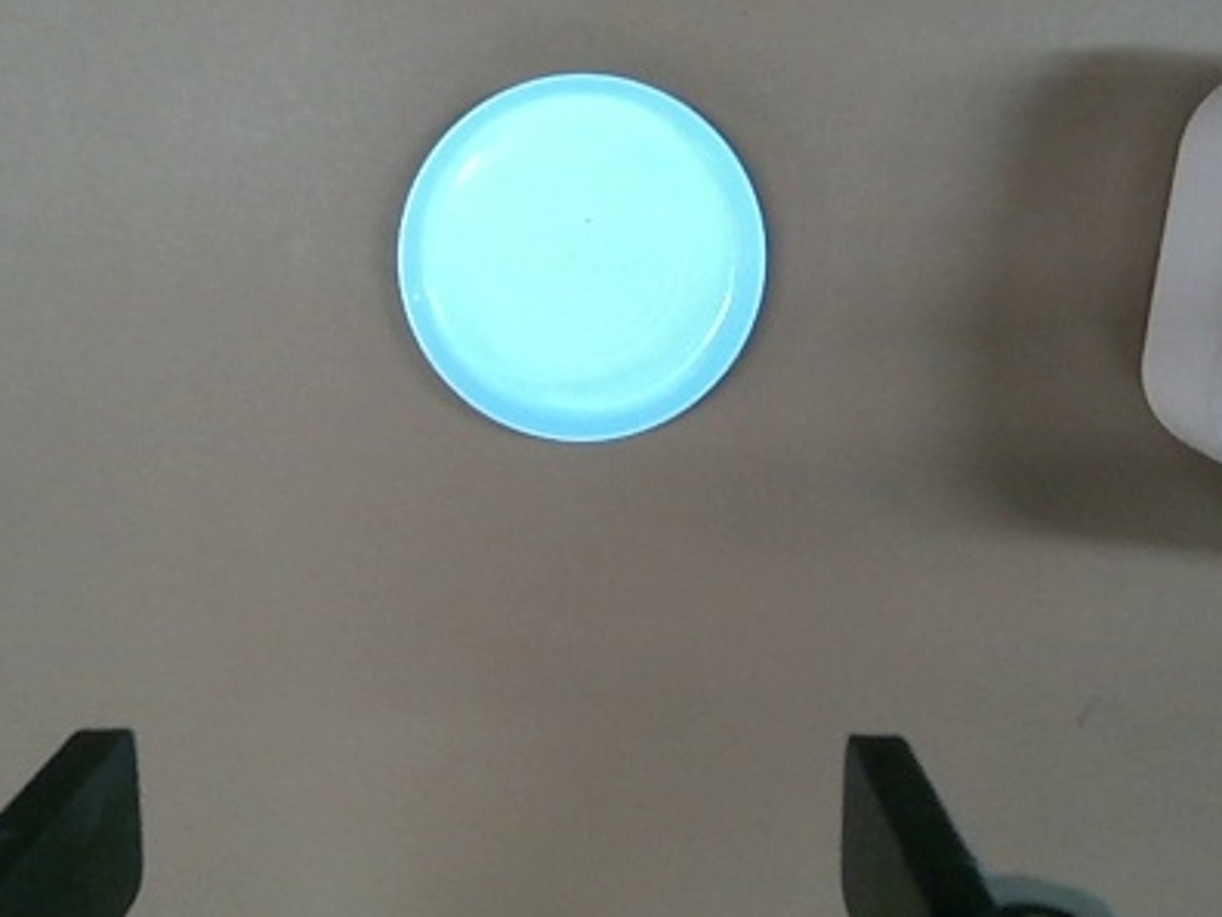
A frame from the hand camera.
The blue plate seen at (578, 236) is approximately 19 cm in width.
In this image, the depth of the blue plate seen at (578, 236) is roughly 61 cm.
